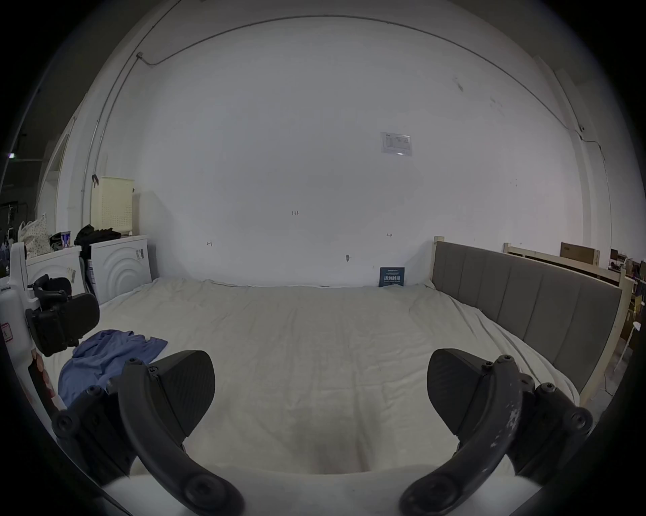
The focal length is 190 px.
Seen from the camera, of the spot at pixel x=285, y=152 and the spot at pixel x=456, y=269 the further one is the spot at pixel x=285, y=152.
From the spot at pixel x=285, y=152 to the spot at pixel x=436, y=200 it is 108.1 cm.
When the spot at pixel x=174, y=293 and the spot at pixel x=436, y=200 are compared by camera distance, the farther is the spot at pixel x=436, y=200.
